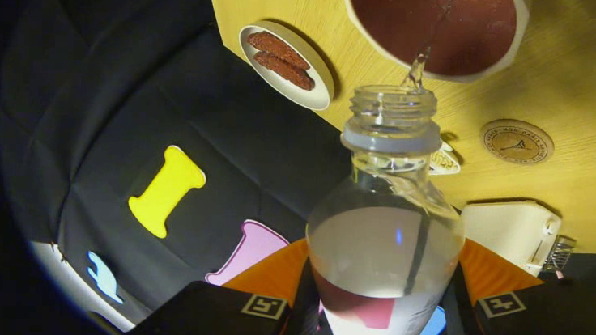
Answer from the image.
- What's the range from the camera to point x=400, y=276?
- Around 3.2 inches
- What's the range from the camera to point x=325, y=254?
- Around 3.8 inches
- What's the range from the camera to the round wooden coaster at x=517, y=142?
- Around 9.3 inches
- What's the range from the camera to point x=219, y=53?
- Around 31.2 inches
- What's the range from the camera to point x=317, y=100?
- Around 19.2 inches
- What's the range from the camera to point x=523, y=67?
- Around 6.0 inches
